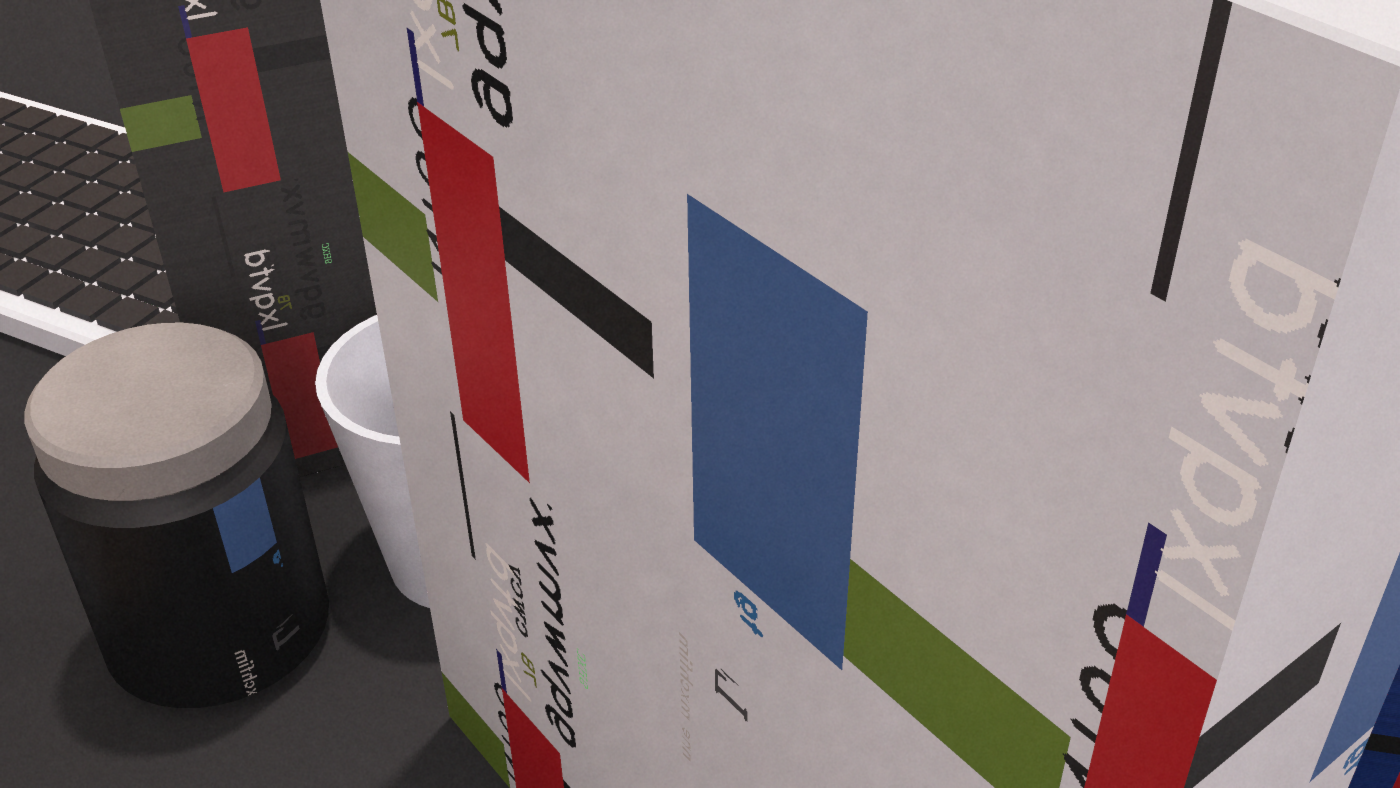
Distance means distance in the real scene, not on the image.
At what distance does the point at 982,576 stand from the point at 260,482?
25.4 centimetres

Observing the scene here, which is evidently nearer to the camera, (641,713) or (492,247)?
(492,247)

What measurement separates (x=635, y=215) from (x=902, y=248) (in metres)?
0.060

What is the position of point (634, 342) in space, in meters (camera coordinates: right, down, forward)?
(-0.011, -0.008, 0.245)

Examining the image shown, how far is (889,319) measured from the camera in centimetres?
18.8

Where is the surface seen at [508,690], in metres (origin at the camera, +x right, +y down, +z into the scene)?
(-0.048, 0.074, 0.375)

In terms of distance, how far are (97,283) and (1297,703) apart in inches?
19.73

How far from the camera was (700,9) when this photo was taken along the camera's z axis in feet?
0.635

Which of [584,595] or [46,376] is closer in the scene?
[584,595]

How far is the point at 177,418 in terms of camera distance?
38.4 centimetres

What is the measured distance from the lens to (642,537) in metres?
0.274

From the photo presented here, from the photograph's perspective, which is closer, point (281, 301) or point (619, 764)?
point (619, 764)

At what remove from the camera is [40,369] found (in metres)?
0.560

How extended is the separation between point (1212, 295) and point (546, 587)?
0.668 feet

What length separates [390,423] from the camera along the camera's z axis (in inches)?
18.38

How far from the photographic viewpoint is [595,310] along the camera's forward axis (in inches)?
9.92

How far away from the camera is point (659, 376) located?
0.243 m
